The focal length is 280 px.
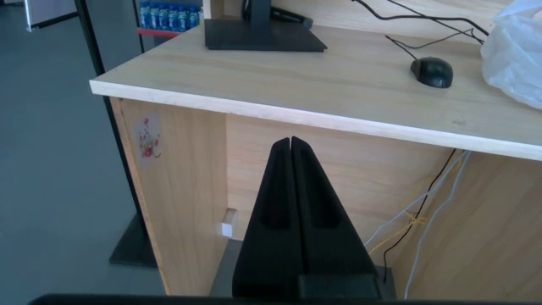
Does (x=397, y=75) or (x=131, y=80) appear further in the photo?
(x=397, y=75)

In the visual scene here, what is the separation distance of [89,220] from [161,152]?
3.417ft

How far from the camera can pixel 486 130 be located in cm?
33.5

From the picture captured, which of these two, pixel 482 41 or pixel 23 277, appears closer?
pixel 482 41

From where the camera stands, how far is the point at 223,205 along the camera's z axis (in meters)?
1.09

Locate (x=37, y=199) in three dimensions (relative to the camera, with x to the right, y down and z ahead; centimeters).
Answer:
(-112.7, 21.4, 136.5)

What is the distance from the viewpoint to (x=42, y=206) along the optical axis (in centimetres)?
133.9

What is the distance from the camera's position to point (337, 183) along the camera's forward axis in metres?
1.00

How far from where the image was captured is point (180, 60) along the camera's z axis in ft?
1.42

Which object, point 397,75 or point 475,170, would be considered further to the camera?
point 475,170

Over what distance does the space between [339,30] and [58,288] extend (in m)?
1.35

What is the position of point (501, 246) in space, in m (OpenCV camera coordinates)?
(0.566, 0.214, 0.644)

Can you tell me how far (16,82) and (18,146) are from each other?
2.522 ft

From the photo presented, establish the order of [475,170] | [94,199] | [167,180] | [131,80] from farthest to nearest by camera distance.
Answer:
[94,199] > [475,170] > [167,180] > [131,80]

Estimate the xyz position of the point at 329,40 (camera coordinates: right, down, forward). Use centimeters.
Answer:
(14.5, -26.2, 61.8)

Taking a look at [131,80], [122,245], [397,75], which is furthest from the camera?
[122,245]

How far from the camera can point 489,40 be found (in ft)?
1.70

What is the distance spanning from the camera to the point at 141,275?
1139mm

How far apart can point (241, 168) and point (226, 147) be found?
0.332 feet

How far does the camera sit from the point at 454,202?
0.83m

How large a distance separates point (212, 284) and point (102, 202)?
0.72 meters

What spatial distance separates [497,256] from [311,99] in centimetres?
65.9

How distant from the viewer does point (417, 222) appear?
100.0 cm
